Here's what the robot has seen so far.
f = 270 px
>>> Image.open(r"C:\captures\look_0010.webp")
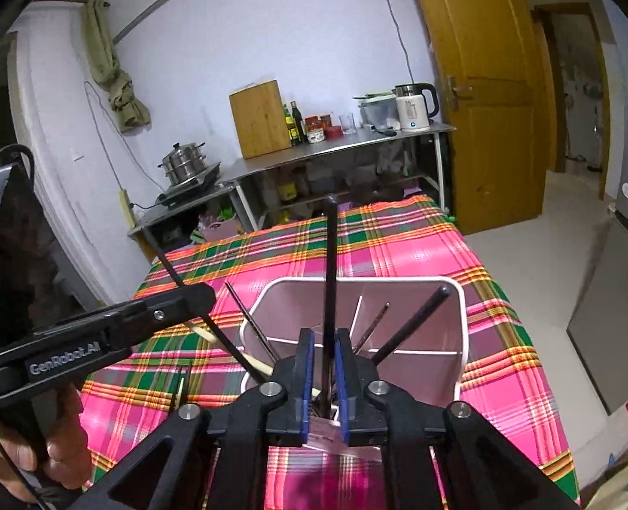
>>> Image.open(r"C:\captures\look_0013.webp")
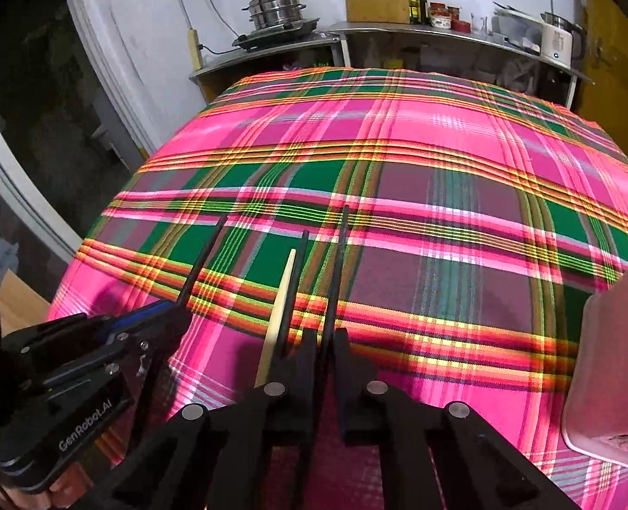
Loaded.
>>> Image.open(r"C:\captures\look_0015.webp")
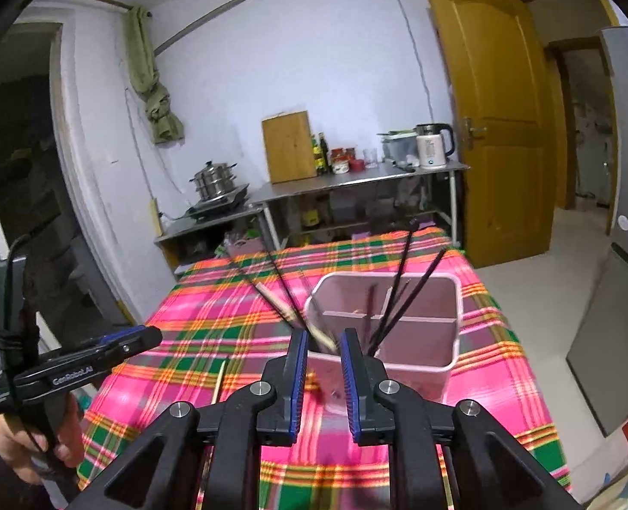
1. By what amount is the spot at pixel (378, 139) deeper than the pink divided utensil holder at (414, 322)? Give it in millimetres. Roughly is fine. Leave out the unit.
1316
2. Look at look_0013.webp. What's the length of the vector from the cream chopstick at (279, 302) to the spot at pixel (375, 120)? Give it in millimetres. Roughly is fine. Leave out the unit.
194
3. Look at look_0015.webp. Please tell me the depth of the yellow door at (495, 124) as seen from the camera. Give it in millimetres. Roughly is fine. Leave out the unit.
1100
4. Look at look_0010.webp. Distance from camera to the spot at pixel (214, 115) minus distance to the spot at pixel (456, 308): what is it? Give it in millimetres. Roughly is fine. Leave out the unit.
1252
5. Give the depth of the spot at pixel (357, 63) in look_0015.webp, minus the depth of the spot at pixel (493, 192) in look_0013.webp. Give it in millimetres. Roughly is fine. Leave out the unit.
1182
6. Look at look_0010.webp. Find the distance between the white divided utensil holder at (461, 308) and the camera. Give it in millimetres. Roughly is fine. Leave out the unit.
139
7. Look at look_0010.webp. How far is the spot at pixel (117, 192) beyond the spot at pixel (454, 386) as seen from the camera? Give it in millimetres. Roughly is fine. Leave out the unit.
1047
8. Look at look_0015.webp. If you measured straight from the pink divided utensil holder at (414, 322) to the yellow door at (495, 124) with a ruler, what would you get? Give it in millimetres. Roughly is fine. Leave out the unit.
1508
